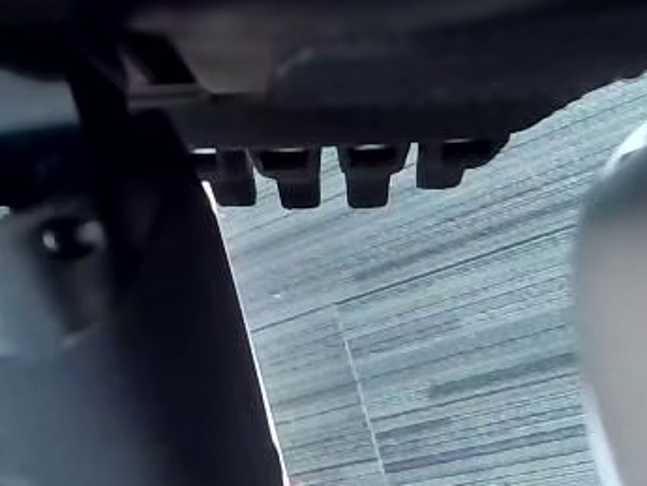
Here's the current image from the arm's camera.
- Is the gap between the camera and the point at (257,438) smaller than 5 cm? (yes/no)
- no
